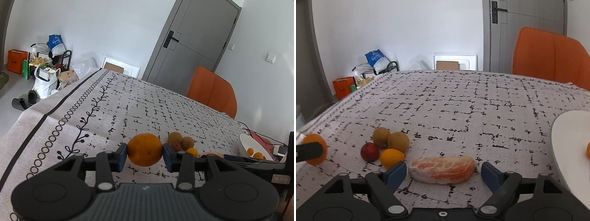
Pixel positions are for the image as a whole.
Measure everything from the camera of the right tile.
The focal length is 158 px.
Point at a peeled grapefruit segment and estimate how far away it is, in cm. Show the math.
Pixel: (443, 170)
Edge pixels: (442, 156), (443, 185)
Span in the image = sqrt((443 - 442)**2 + (185 - 156)**2) = 29 px
Actual span ~ 2.8 cm
Depth = focal length * actual span / span in the image = 158 * 2.8 / 29 = 15.3 cm
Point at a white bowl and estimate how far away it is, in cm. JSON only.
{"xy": [571, 139], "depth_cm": 15.8}
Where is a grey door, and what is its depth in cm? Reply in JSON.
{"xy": [528, 8], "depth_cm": 101.5}
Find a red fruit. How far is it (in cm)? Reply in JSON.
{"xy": [369, 151], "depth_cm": 17.6}
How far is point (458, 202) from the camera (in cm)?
13.5
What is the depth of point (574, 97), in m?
0.280
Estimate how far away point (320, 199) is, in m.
0.050
